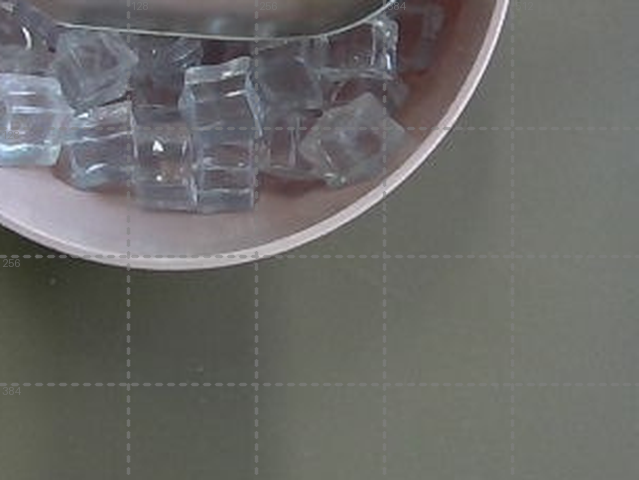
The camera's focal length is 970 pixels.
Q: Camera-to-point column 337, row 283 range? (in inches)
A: 14.7 inches
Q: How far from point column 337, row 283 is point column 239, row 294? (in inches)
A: 1.5 inches
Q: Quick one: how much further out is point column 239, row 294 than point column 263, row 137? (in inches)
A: 2.3 inches
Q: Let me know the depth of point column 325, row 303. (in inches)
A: 14.8 inches
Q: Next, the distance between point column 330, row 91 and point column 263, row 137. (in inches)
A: 1.1 inches
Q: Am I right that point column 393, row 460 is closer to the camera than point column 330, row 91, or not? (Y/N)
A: N
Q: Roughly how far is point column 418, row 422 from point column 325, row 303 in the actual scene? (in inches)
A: 2.2 inches
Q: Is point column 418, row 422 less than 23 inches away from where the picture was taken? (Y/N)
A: Y
